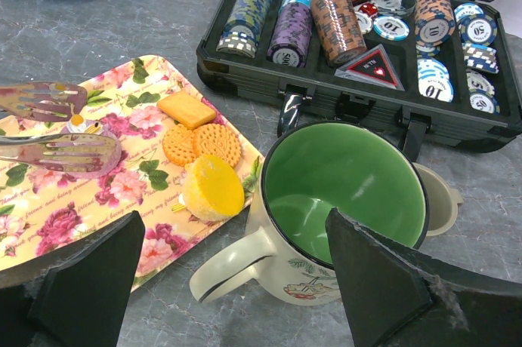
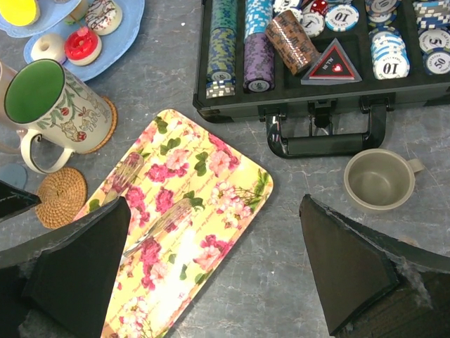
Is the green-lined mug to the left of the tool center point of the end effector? Yes
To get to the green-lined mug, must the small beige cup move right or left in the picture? Left
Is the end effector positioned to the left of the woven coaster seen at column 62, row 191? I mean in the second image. No
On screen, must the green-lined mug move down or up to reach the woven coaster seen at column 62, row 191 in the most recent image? Down
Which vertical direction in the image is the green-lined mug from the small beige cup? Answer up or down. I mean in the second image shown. Up
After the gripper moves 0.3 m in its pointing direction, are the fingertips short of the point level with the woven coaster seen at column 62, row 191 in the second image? No
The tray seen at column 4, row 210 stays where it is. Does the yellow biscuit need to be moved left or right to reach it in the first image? Left
